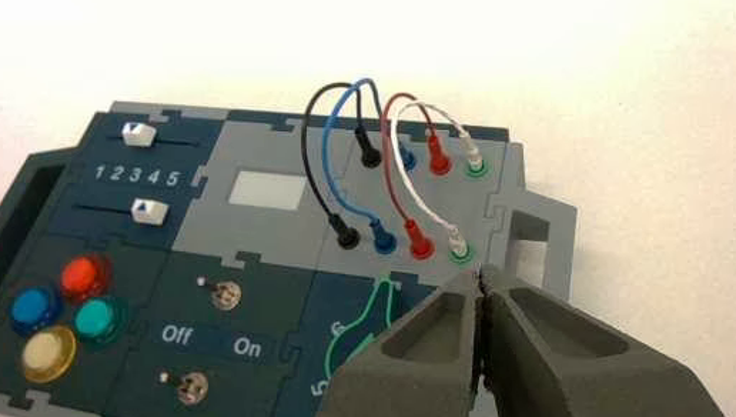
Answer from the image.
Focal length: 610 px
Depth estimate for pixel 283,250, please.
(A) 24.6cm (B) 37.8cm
(B) 37.8cm

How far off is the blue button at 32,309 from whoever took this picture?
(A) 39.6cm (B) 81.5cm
(A) 39.6cm

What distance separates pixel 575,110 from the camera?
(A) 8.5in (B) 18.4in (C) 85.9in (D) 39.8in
(B) 18.4in

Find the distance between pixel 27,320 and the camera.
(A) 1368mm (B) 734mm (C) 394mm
(C) 394mm

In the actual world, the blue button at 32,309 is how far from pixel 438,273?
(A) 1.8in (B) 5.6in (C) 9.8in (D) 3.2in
(C) 9.8in

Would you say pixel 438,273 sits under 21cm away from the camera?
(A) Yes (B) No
(B) No

